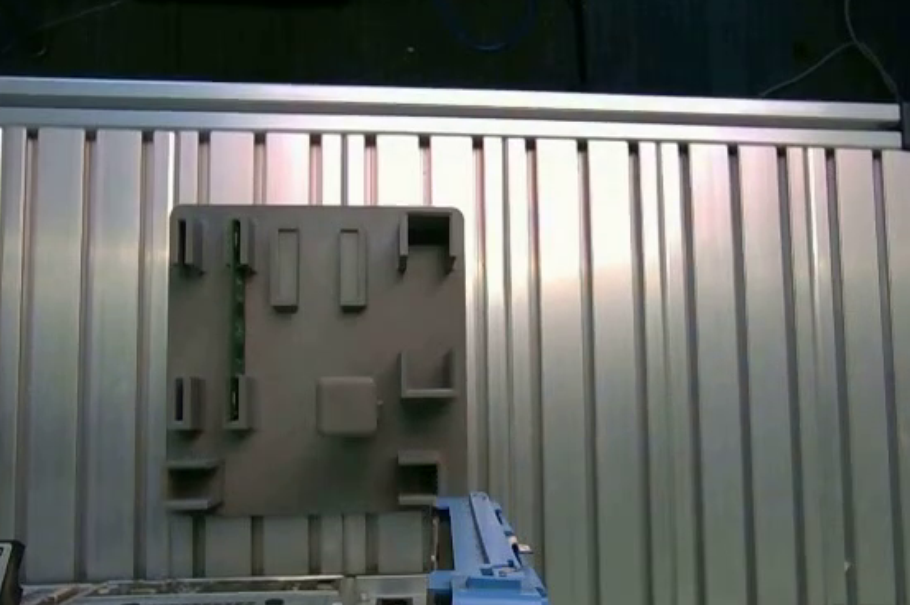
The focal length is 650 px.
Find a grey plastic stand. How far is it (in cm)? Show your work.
Position in the image: (320, 334)
Edges: (317, 207), (317, 512)
Size in the image = 512 - 207 = 305 px
True size ≈ 21.2 cm
Depth = focal length × true size / size in the image = 650 × 21.2 / 305 = 45.2 cm
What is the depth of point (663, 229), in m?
0.490
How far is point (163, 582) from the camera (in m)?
0.420
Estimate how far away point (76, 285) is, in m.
0.449
